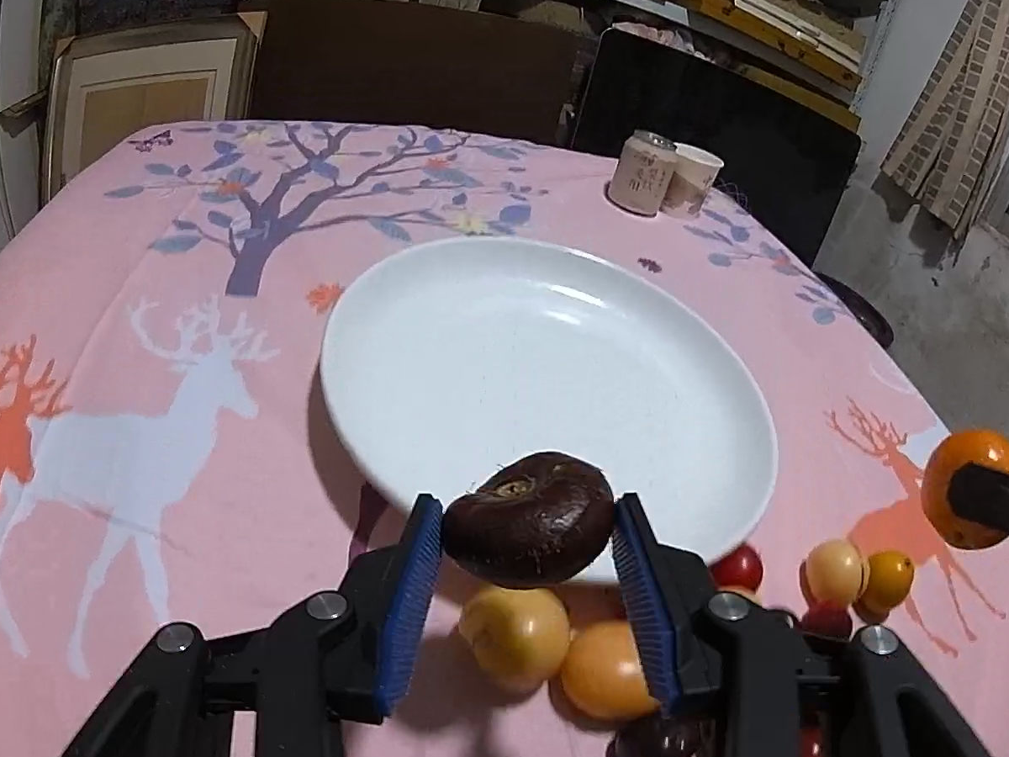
The real-world width of the dark chestnut-coloured fruit at (540, 520) is close to 0.039 m.
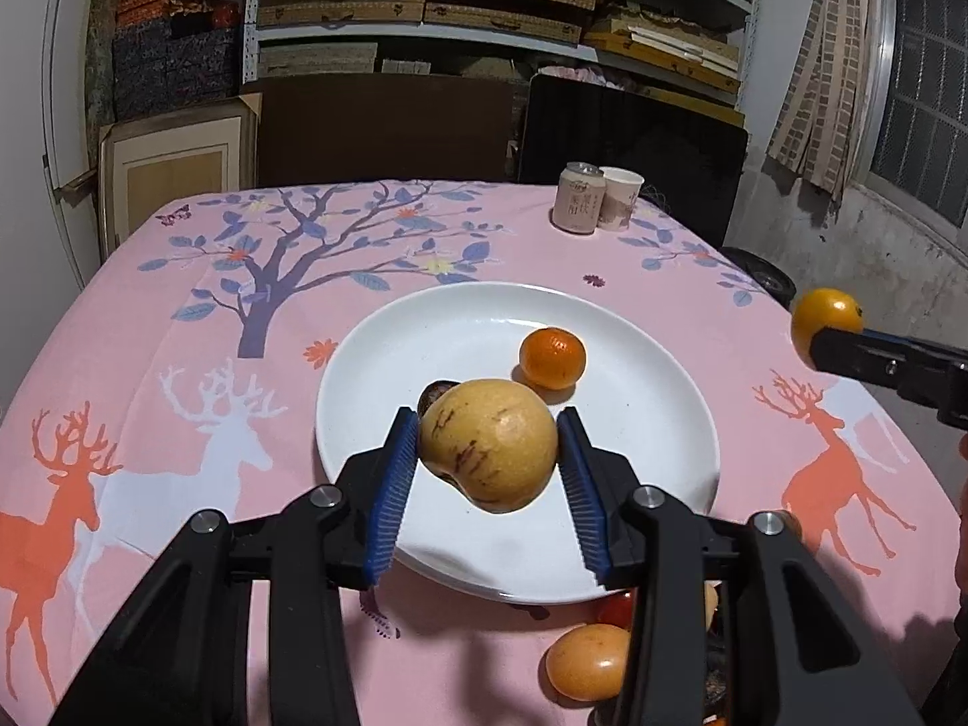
The real-world width of the small orange at (552, 355) is close to 0.046 m.
